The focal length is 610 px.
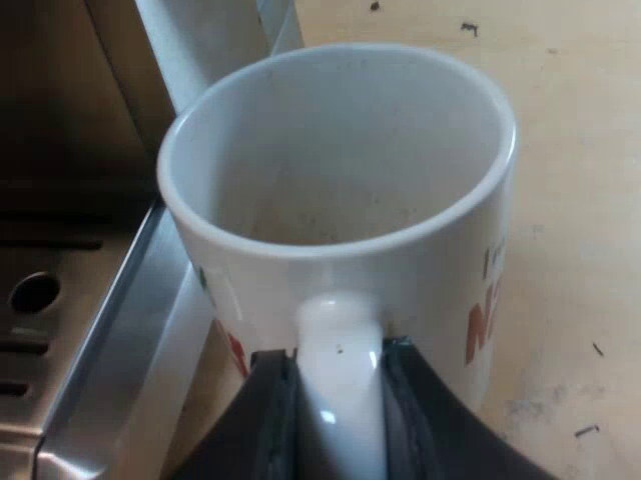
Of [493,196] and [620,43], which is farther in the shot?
[620,43]

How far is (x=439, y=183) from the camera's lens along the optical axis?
0.177 m

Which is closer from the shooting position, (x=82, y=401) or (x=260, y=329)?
(x=260, y=329)

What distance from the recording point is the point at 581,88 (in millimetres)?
371

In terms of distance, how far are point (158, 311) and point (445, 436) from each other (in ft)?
0.570

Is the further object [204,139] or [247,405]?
[204,139]

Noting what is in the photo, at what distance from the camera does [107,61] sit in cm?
22.1

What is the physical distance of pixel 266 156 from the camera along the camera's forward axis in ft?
0.606

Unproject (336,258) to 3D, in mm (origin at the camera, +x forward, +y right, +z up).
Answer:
(124, 1, -2)

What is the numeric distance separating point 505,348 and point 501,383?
0.017 m

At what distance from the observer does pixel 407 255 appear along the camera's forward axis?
0.127m

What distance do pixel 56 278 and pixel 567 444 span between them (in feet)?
0.679

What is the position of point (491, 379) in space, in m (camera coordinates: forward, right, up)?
(0.255, 0.067, -0.054)

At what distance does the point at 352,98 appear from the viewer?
17.9 centimetres

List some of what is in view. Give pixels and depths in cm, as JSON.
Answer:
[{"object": "mug", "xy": [341, 170], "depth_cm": 19.4}]

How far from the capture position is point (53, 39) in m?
0.216

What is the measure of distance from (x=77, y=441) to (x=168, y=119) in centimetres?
12.1

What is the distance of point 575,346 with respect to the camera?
261mm
